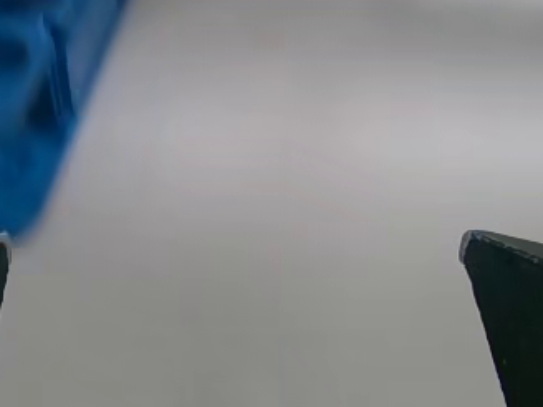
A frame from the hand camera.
1. How far is the surface at (86,28) to the surface at (126,7), in cm?
6.7 cm.
2. How far is the surface at (70,136) to the surface at (111,98), in cm?
2.9 cm.
3. How far is the surface at (151,33) to the surface at (33,55), in cm?
10.6 cm.
4. Find the distance between the surface at (111,98) and the camera. Report lengths in cm.
25.4 cm.
5. Tell me the distance between the camera and the surface at (70,136). Report lengths in cm.
23.4 cm.
